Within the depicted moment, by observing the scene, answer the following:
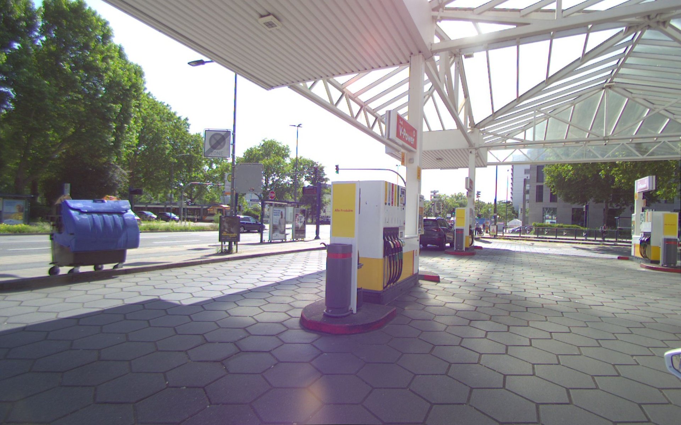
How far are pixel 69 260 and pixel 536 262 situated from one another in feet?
42.7

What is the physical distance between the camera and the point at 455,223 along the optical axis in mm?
14764

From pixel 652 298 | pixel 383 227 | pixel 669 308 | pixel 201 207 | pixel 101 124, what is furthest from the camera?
pixel 201 207

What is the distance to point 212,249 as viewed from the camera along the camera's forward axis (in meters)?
14.3

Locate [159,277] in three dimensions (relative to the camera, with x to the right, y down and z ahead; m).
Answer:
(-3.86, 1.27, 7.35)

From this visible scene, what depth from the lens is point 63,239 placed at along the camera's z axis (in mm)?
6641

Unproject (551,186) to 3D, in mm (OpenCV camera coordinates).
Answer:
(34931, -4539, 58624)

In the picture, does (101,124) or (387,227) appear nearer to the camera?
(387,227)

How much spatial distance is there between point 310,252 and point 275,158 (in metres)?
65.2

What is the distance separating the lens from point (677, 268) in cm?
1121

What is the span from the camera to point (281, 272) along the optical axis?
857 centimetres

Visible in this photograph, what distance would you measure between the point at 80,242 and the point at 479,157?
19689 mm

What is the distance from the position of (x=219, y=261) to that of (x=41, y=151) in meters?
32.9

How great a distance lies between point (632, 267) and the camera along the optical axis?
11.2 meters

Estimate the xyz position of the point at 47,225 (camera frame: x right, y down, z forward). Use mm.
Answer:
(-6031, 213, 7131)

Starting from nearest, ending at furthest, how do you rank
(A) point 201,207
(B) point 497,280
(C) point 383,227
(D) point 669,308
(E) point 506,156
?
(C) point 383,227
(D) point 669,308
(B) point 497,280
(E) point 506,156
(A) point 201,207

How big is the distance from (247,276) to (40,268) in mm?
5164

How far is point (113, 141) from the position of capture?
36.0 meters

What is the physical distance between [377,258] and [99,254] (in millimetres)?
5837

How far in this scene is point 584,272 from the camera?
32.2ft

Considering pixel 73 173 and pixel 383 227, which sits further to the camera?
pixel 73 173

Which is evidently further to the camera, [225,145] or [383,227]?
[225,145]

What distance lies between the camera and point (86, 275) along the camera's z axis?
6847mm
